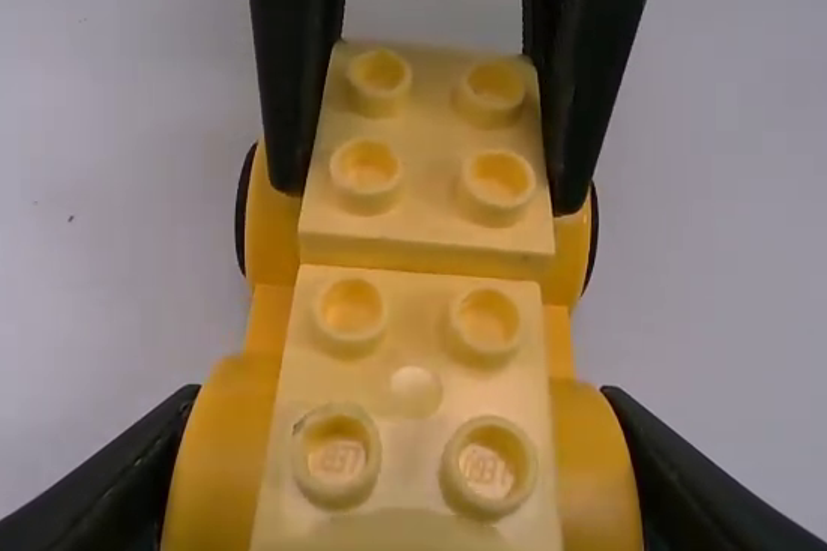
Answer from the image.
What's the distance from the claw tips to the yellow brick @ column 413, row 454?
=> Around 1.3 inches
